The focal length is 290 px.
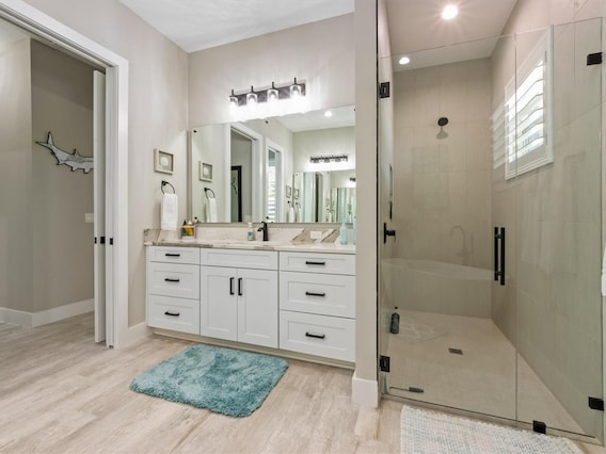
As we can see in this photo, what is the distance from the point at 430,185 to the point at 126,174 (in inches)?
94.7

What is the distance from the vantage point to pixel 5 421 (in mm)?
1558

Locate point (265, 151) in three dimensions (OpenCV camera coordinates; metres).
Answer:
(-0.36, -0.73, 2.83)

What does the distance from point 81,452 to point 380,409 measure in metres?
1.44

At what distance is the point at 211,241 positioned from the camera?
9.80ft

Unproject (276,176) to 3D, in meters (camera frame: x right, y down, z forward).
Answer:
(-0.24, -0.48, 2.76)

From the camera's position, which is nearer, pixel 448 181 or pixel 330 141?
pixel 448 181

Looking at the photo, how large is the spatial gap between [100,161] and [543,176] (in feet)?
10.5

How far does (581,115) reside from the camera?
138 centimetres

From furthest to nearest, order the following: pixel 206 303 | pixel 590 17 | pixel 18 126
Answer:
pixel 18 126
pixel 206 303
pixel 590 17

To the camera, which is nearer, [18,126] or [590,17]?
[590,17]

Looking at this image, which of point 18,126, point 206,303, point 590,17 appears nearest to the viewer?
point 590,17

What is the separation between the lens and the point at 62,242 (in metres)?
3.27

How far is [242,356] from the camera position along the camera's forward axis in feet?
7.20

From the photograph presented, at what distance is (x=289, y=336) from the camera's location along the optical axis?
2113mm

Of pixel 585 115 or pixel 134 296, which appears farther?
pixel 134 296

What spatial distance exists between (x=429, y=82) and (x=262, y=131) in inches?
62.0

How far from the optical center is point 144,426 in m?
1.50

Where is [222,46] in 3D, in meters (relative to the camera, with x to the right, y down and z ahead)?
(-0.82, -1.85, 3.00)

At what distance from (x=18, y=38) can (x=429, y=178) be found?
13.4 ft

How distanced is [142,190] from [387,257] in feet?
7.36

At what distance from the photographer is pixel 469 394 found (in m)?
1.60

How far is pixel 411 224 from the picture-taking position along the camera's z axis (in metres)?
1.80
